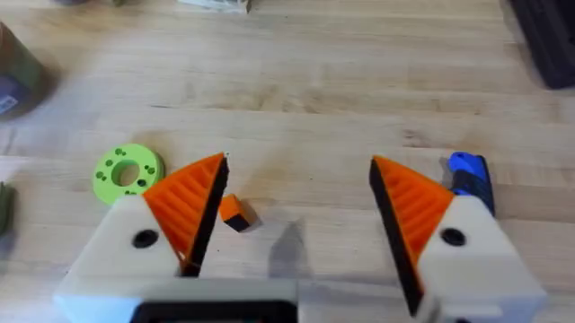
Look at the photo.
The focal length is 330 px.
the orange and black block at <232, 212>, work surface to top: 80 mm.
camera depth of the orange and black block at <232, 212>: 350 mm.
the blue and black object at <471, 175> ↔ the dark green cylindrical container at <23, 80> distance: 609 mm.
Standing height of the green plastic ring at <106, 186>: 20 mm.
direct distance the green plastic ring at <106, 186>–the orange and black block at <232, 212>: 195 mm.
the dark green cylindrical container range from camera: 460 mm.
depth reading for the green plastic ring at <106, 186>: 428 mm.
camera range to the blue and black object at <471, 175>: 396 mm.
